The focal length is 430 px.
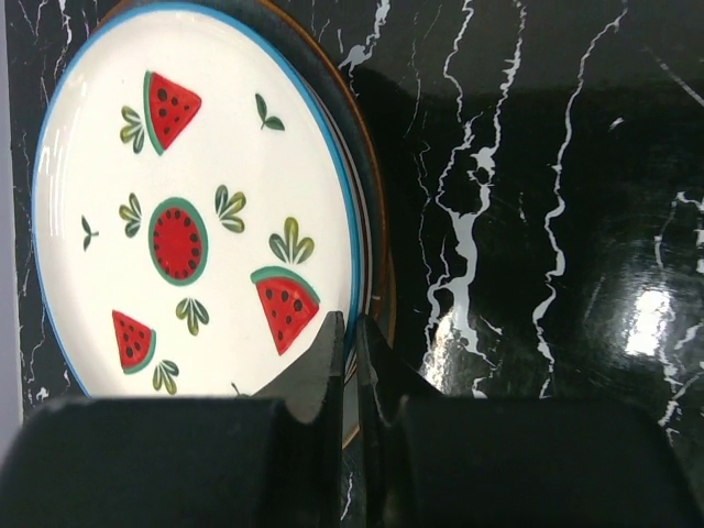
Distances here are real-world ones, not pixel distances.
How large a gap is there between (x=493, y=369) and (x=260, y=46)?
16.2 centimetres

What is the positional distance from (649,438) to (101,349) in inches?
10.54

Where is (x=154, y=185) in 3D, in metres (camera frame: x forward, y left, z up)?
(0.205, 0.097, 0.040)

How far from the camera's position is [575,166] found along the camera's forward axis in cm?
16.7

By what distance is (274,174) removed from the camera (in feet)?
0.558

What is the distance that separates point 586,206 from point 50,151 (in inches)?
10.27

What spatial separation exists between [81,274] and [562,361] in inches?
9.79

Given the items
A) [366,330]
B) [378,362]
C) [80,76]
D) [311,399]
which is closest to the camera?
[311,399]

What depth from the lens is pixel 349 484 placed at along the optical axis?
0.236 m

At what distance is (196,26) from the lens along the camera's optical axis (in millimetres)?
169

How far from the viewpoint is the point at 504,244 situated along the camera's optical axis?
0.183 m

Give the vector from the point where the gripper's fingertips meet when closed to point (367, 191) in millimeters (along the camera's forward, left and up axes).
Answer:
(9, -6, 47)

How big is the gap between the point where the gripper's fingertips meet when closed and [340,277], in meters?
0.020

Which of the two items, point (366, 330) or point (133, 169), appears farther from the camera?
point (133, 169)

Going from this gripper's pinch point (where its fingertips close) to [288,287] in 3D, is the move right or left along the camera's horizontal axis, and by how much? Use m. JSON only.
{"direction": "left", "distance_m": 0.026}

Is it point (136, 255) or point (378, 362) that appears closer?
point (378, 362)

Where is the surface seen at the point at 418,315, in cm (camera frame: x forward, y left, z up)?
(20.5, -3.0, -2.2)

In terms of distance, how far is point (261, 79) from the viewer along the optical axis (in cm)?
16.2

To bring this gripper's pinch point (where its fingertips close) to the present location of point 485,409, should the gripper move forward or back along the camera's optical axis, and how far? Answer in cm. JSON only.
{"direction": "back", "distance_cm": 11.5}

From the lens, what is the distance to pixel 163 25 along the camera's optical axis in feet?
0.578

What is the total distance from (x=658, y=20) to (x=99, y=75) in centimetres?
23.3

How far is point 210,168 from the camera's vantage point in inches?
7.37

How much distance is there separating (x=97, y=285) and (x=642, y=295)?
26.1 centimetres

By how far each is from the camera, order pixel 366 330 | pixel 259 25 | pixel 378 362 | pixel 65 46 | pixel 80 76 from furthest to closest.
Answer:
pixel 65 46
pixel 80 76
pixel 259 25
pixel 366 330
pixel 378 362

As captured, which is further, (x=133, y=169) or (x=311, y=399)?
(x=133, y=169)

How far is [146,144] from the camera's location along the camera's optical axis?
7.95 inches

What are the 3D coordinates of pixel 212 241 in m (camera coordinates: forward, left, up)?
(0.194, 0.065, 0.012)
